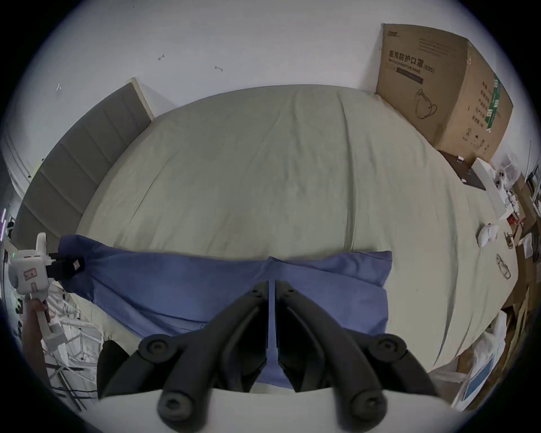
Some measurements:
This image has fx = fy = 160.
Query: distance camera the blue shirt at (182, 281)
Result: ~20.9 cm
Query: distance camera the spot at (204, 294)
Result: ~19.2 cm
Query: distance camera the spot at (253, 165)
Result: ~33.2 cm
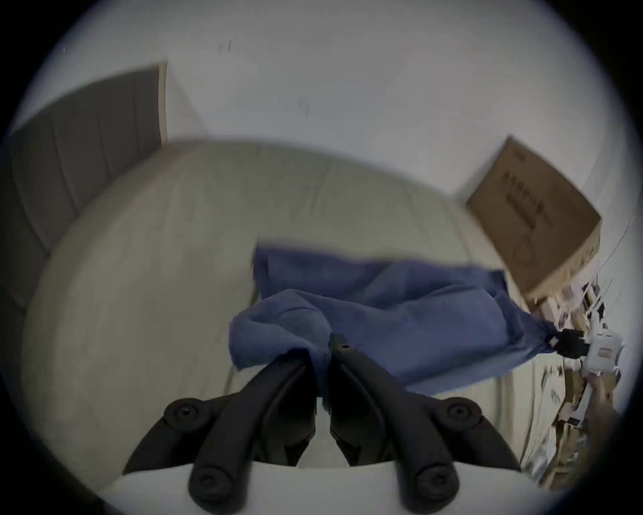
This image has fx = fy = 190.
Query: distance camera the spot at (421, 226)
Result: ~42.0 cm
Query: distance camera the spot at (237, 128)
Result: ~58.0 cm
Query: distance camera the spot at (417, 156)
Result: ~68.3 cm
